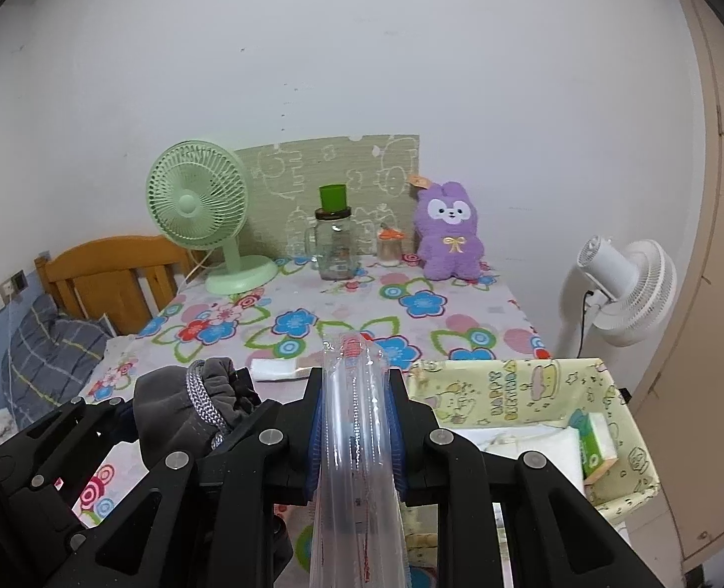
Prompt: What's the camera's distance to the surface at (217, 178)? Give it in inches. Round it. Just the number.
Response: 18

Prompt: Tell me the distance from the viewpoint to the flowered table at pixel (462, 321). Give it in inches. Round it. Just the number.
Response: 19

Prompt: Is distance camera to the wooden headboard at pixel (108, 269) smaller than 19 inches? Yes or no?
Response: No.

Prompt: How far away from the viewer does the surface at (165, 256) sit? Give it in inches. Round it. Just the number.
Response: 29

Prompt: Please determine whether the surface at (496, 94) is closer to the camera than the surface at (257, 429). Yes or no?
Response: No.

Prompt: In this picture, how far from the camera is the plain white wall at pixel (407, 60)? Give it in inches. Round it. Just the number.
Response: 21

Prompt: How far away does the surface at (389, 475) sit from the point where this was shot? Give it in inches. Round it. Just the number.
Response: 3

